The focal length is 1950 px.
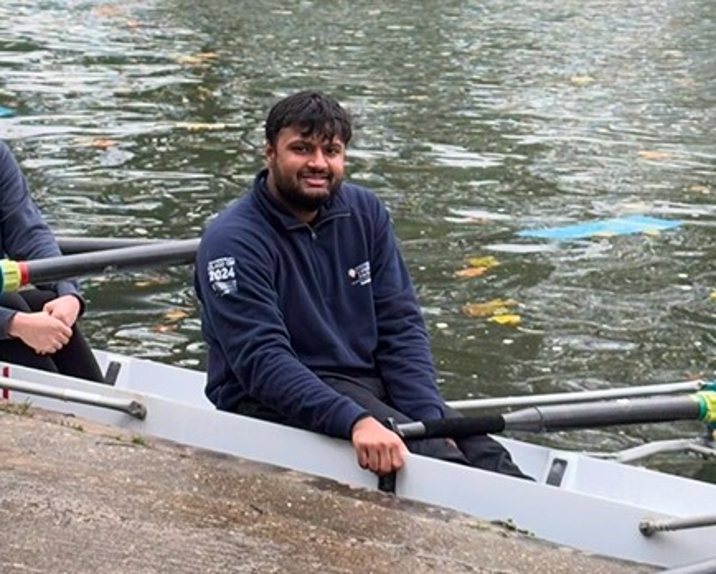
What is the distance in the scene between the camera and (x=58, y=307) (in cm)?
668

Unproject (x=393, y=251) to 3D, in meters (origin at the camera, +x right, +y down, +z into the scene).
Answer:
(0.11, -0.11, 6.03)

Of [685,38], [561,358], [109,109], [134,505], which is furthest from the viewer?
[685,38]

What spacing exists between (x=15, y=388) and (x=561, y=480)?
178 cm

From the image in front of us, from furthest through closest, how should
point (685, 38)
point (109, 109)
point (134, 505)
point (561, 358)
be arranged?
point (685, 38)
point (109, 109)
point (561, 358)
point (134, 505)

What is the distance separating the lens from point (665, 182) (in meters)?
10.8

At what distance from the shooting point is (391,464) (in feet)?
18.3

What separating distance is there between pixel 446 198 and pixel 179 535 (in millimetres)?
5414

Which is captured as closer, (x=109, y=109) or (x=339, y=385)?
(x=339, y=385)

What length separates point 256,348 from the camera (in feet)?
18.8

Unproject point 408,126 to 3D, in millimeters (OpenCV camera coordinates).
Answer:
(306, -979, 11935)

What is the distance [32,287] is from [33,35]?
7682mm

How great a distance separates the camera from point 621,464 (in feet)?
20.3

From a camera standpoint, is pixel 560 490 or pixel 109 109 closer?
pixel 560 490

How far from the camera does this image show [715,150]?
1142 centimetres

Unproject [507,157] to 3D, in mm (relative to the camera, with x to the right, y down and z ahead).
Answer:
(855, -742, 11253)

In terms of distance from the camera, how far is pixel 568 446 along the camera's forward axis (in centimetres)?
738

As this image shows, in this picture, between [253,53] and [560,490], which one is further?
[253,53]

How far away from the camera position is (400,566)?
5098mm

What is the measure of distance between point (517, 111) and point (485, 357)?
4414 mm

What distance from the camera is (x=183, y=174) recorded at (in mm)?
10892

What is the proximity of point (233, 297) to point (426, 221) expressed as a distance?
14.3 feet

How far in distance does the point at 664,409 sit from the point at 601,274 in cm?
322
